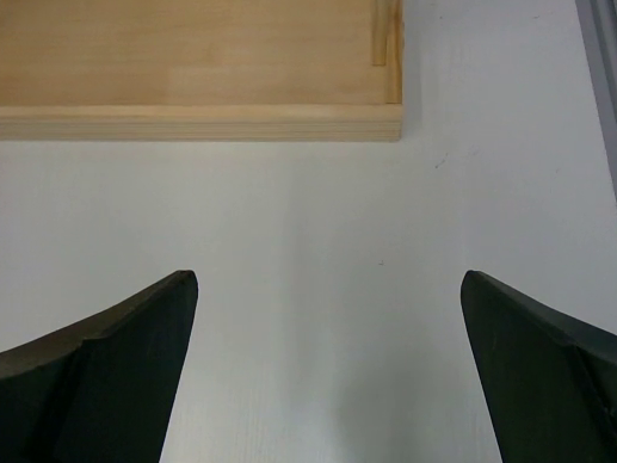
- Looking at this photo, would you say the spot at pixel column 344, row 1 is nearer to the camera than the spot at pixel column 540, row 370? Return a boolean.
- false
- From where this photo was taken, how far away is the spot at pixel column 42, row 76?
- Somewhere near 58.4 centimetres.
- Taking depth into account, what's the distance between the spot at pixel column 180, row 420 and the spot at pixel column 389, row 48?
- My estimate is 42.8 centimetres.
- Do you think the spot at pixel column 180, row 420 or the spot at pixel column 504, row 439 is closer to the camera?
- The spot at pixel column 504, row 439, it seems.
- For the spot at pixel column 179, row 345 and the spot at pixel column 389, row 48, whose distance to the camera is larger?
- the spot at pixel column 389, row 48
- what is distance between the spot at pixel column 504, row 439 and the spot at pixel column 179, row 345
- Somewhere around 9.1 centimetres.
